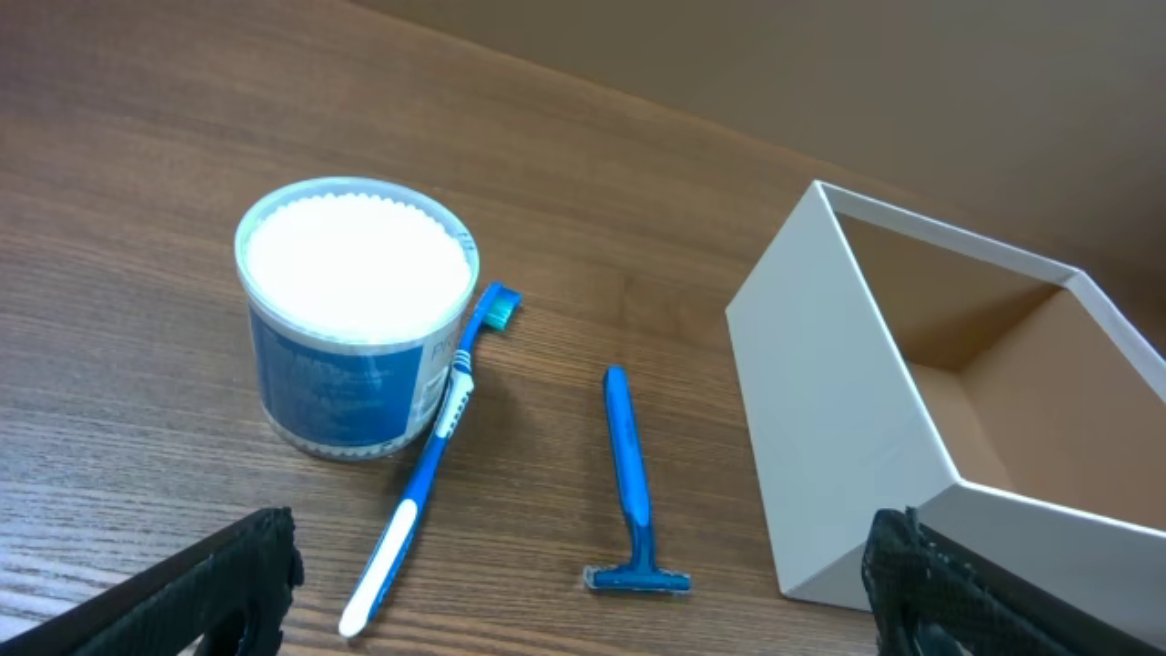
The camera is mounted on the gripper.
<question>How wide do my fingers need to spread to hold the container located at column 350, row 392, in centimeters? Number only.</question>
<answer>6.6</answer>
<question>In the real world, how long is the container located at column 350, row 392, in centimeters? Number only.</question>
<answer>10.7</answer>
<question>Report the point-to-point distance between the container located at column 350, row 392 and the blue razor located at column 638, row 576. I need it in centimeters. Number only.</question>
<answer>13.1</answer>
